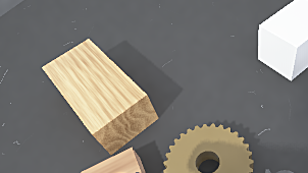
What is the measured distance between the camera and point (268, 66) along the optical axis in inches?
8.41

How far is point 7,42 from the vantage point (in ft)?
1.080

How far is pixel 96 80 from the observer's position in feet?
0.691

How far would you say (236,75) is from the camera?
0.217 metres

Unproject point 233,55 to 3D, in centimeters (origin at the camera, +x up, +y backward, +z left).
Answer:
(2.6, -23.1, -6.8)

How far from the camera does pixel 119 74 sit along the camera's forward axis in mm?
208

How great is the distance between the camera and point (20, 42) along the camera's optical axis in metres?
0.324

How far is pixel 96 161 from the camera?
20.3 cm

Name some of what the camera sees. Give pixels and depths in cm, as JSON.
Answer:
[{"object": "block", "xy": [111, 167], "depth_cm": 17.8}]

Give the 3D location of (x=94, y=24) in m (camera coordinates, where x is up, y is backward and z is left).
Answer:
(0.064, -0.312, 0.059)

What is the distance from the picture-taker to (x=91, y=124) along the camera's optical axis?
7.32 inches
